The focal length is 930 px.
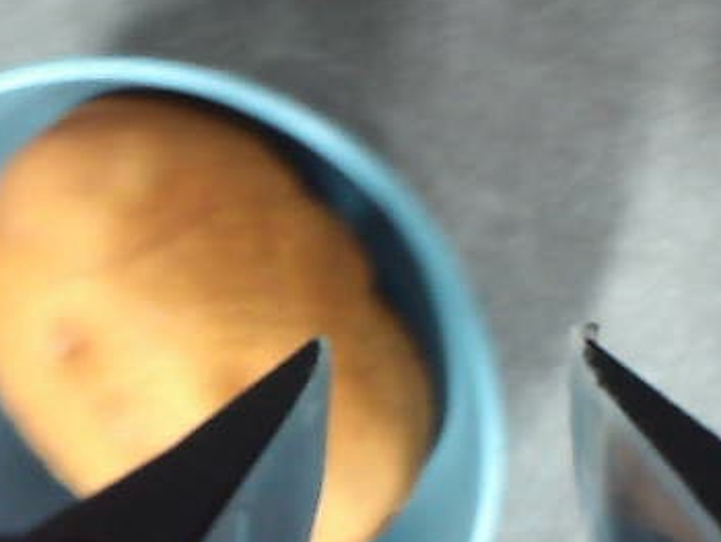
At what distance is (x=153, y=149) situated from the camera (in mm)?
149

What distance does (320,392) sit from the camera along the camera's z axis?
0.389 ft

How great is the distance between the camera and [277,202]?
154 millimetres

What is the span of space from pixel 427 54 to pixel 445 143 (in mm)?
19

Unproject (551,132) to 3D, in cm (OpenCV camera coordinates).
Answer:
(3.9, -2.8, 18.6)

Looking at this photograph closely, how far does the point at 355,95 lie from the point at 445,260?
6.0cm

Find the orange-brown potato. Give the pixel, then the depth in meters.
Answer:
(157,291), 0.143 meters

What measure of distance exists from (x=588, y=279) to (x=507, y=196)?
2.5cm

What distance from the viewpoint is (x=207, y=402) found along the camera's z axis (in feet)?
0.479

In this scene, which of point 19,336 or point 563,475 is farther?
point 563,475

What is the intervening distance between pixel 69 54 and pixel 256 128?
0.061 meters

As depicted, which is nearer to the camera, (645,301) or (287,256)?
(287,256)

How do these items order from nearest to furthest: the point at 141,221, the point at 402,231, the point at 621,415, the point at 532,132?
the point at 621,415 < the point at 141,221 < the point at 402,231 < the point at 532,132

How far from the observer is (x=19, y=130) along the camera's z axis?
0.161 meters

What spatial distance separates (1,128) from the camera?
15.9 cm

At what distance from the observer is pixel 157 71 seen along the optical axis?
0.141 metres

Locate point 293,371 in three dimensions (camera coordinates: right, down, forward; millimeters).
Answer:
(-8, 12, 119)

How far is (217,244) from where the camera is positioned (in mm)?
145
